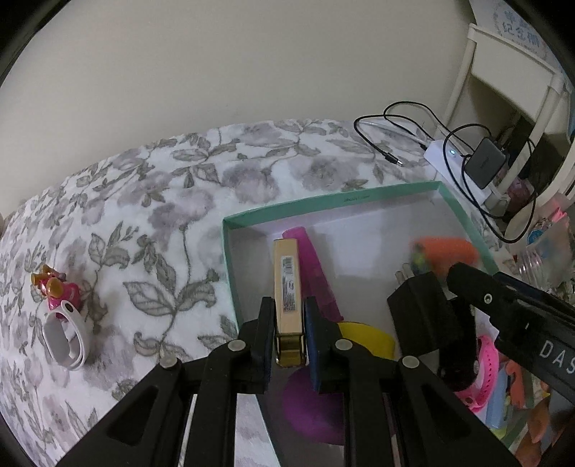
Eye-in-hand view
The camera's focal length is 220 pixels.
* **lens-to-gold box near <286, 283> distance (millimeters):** 117
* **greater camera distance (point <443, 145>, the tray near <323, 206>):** point <443, 145>
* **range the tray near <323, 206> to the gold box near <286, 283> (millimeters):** 85
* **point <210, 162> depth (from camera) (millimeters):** 236
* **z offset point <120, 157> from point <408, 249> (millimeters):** 80
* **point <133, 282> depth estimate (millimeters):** 157
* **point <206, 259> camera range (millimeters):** 170
